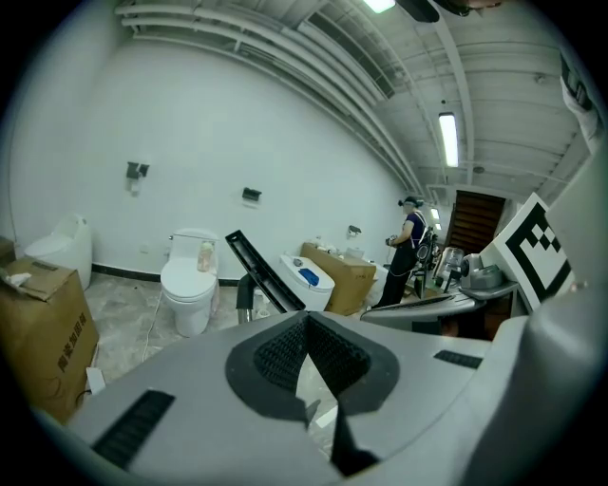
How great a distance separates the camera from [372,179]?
93.79 inches

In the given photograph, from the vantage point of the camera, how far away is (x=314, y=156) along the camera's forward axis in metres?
1.637

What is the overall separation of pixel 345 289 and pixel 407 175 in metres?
2.843

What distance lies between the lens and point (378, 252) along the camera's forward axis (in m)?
3.149

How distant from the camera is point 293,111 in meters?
1.320

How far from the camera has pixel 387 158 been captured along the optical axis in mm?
2295

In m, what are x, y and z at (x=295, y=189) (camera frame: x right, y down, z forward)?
(-0.120, -0.603, 1.632)

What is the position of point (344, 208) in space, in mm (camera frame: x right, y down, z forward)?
(591, -496, 2143)

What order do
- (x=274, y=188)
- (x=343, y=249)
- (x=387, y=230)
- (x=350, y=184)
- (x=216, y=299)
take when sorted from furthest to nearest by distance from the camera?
(x=387, y=230)
(x=343, y=249)
(x=350, y=184)
(x=274, y=188)
(x=216, y=299)

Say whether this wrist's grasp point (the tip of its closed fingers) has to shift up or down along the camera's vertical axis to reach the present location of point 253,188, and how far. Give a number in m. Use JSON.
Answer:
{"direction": "up", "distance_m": 0.588}

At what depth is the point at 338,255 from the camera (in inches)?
62.74

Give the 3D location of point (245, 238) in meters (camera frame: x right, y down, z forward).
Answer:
(-0.154, -0.004, 0.348)

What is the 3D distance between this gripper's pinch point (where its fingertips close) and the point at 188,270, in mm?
1003

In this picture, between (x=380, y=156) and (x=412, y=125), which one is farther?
(x=380, y=156)

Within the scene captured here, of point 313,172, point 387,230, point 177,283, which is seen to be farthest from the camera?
point 387,230

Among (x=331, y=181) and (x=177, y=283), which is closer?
(x=177, y=283)

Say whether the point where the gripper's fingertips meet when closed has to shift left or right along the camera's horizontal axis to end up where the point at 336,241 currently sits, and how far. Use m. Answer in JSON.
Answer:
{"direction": "right", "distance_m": 0.480}

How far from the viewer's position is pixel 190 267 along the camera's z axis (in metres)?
0.789

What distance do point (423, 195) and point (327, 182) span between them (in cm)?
321.1

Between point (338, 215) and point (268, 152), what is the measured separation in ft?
4.278

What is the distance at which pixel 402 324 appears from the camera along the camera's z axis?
92mm

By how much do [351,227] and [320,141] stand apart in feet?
4.561

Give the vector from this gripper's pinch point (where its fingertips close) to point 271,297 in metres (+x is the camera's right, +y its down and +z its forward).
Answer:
(-0.081, 0.067, 0.174)

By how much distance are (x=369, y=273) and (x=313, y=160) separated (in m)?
1.498

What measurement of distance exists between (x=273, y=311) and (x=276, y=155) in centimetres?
162.9

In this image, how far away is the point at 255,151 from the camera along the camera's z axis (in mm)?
1267
